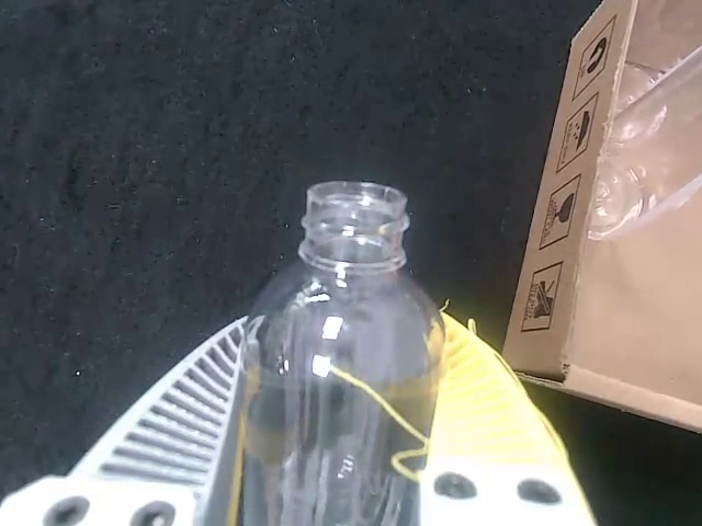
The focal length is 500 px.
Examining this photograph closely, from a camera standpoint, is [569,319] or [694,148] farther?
[694,148]

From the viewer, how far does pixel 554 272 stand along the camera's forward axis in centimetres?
16.2

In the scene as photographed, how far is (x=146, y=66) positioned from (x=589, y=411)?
219mm

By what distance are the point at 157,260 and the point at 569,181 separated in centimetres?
15.2

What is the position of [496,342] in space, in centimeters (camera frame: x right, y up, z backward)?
(6.1, -3.3, -19.1)

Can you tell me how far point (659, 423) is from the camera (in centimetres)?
18.8

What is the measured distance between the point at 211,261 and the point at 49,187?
0.07m

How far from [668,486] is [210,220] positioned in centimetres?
19.8

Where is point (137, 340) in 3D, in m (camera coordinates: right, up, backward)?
(-0.073, -0.031, -0.183)

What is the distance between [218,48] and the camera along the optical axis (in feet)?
0.68

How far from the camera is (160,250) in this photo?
190 mm

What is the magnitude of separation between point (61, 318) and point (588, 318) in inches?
7.82

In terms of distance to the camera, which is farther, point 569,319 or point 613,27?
point 613,27

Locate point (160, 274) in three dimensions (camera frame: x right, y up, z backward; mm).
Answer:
(-66, -7, -188)

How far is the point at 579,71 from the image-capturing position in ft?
0.64

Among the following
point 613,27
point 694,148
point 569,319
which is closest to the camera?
point 569,319

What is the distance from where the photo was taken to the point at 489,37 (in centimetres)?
21.6

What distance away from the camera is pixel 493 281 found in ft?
0.64

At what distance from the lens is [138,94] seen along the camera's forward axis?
0.20m

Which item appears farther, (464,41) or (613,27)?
(464,41)

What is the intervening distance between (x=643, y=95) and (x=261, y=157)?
161mm

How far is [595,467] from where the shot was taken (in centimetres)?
18.4

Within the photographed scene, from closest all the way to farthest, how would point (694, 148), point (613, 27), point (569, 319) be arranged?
point (569, 319)
point (613, 27)
point (694, 148)
